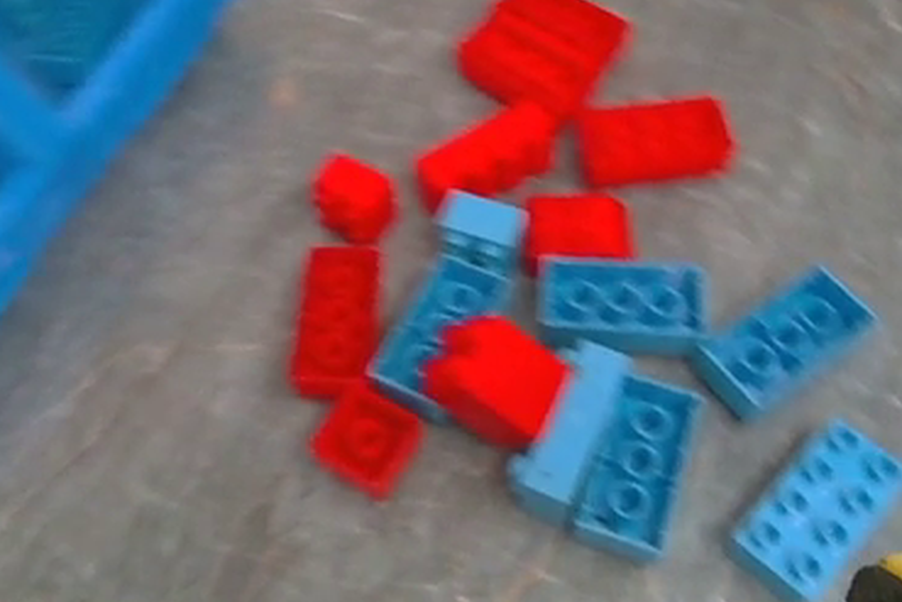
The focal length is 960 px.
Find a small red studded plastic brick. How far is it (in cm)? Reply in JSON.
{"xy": [365, 444], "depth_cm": 37.3}
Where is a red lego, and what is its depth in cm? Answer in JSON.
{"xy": [641, 140], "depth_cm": 43.3}
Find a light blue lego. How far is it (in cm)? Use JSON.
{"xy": [844, 483], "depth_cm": 34.3}
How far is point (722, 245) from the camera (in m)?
0.423
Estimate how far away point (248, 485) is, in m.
0.389
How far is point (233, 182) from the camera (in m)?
0.476
